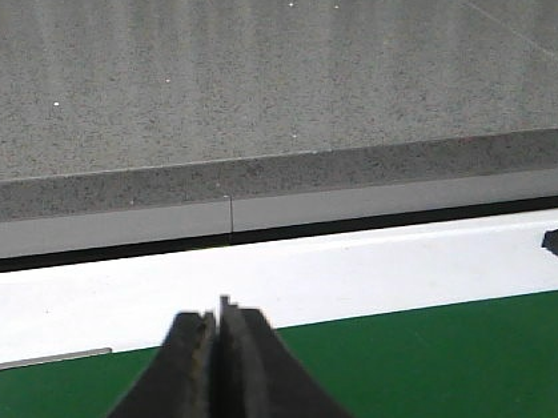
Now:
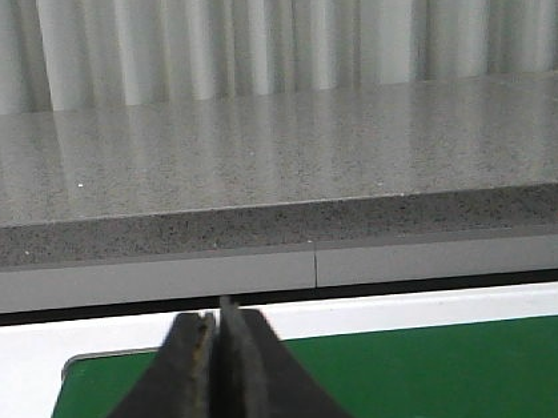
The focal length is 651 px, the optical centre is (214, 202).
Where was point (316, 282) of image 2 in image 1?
[232, 228]
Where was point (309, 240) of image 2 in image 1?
[225, 195]
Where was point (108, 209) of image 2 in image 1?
[19, 168]
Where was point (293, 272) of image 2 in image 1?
[210, 221]
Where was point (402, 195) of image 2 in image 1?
[315, 152]
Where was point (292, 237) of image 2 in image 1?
[208, 193]
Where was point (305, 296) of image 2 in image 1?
[221, 241]
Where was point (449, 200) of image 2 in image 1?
[359, 156]
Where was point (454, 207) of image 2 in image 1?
[363, 161]
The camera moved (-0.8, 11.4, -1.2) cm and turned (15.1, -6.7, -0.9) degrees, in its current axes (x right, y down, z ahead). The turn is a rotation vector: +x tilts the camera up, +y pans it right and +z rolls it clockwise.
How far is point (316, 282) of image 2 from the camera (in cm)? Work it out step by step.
Match in image 1: (232, 228)
Lens distortion: small
With the camera's turn undone = (232, 228) rotated by (-15.1, 6.7, 0.9) degrees = (310, 408)
Shift in y = 408 - 282 = 126 px
Pixels from centre = 408 - 202 = 206 px
Depth = (focal length * move down - pixels from centre * move ahead) / shift = (651 * 11.4 - 206 * (-1.2)) / 126 = (7421.4 - (-247.2)) / 126 = 7668.6 / 126 = 60.9 cm
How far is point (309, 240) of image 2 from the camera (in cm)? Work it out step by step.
Match in image 1: (225, 195)
Lens distortion: small
With the camera's turn undone = (225, 195) rotated by (-15.1, 6.7, 0.9) degrees = (302, 372)
Shift in y = 372 - 240 = 132 px
Pixels from centre = 372 - 202 = 170 px
Depth = (focal length * move down - pixels from centre * move ahead) / shift = (651 * 11.4 - 170 * (-1.2)) / 132 = (7421.4 - (-204)) / 132 = 7625.4 / 132 = 57.8 cm
